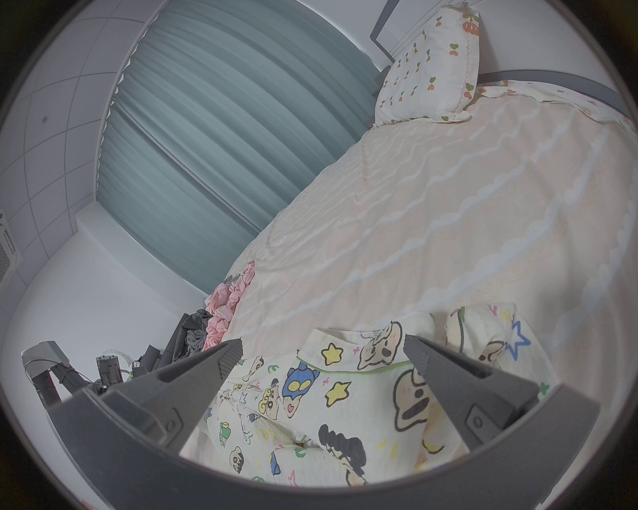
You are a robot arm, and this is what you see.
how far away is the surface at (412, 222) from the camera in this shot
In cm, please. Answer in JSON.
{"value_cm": 20.6}
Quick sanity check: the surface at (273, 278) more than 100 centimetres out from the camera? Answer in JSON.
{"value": false}
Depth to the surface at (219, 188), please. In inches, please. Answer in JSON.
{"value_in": 54.5}
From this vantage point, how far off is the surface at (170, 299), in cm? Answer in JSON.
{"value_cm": 195.0}
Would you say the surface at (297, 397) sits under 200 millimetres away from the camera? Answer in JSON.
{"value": true}
